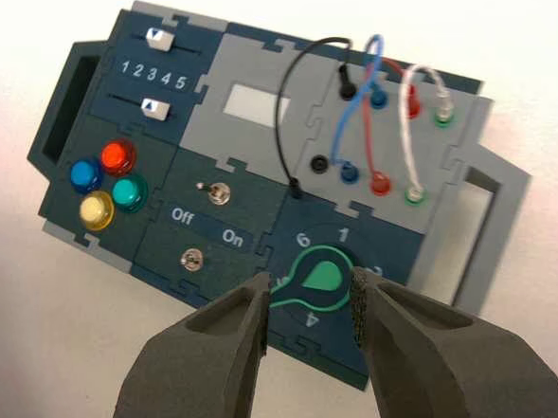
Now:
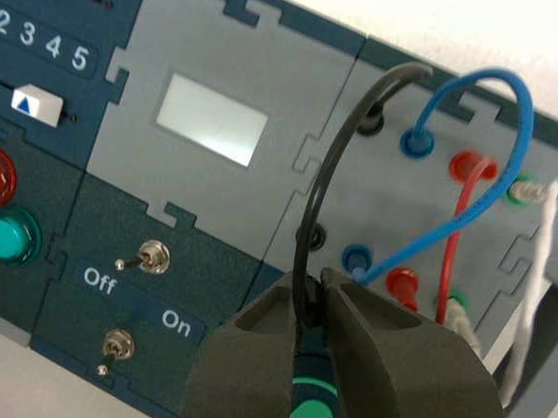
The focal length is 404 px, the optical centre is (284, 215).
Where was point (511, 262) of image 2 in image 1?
[448, 162]
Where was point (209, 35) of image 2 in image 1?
[255, 60]
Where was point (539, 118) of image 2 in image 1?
[448, 75]
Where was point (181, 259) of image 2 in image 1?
[237, 193]
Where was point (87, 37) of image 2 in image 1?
[186, 71]
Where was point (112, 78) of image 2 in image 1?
[198, 90]
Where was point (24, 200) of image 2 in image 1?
[139, 169]
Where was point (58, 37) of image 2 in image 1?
[169, 73]
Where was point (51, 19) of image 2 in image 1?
[166, 65]
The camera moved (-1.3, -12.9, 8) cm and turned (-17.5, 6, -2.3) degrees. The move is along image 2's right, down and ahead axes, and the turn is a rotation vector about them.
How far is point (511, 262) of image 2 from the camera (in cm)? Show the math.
Same point in image 1: (448, 162)
Lens distortion: small
With the camera's turn undone = (448, 162) rotated by (17.5, -6, 2.3) degrees = (417, 38)
Disparity in y = 38 - 262 = -224 px
Pixels from centre = 38 - 215 = -177 px
Depth = (focal length * move down - pixels from centre * move ahead) / disparity = (404 * (-12.9) - (-177) * 8) / (-224) = (-5211.6 - (-1416)) / (-224) = -3795.6 / (-224) = 16.9 cm
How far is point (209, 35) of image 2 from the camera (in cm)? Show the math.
Same point in image 1: (255, 60)
Lens distortion: small
With the camera's turn undone = (255, 60) rotated by (17.5, -6, 2.3) degrees = (212, -112)
Disparity in y = -112 - 35 = -147 px
Pixels from centre = -112 - 215 = -327 px
Depth = (focal length * move down - pixels from centre * move ahead) / disparity = (404 * (-12.9) - (-327) * 8) / (-147) = (-5211.6 - (-2616)) / (-147) = -2595.6 / (-147) = 17.7 cm
